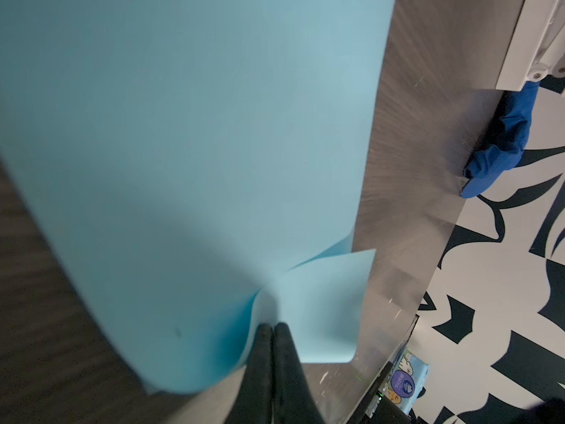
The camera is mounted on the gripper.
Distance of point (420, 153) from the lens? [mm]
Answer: ~170 millimeters
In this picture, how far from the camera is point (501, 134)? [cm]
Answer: ~38.3 centimeters
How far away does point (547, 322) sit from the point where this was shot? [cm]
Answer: ~52.4 centimeters
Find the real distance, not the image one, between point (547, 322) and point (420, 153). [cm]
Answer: ~62.2 centimeters
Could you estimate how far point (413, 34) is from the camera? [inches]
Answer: ~4.0 inches
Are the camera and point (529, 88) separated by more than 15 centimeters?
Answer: Yes
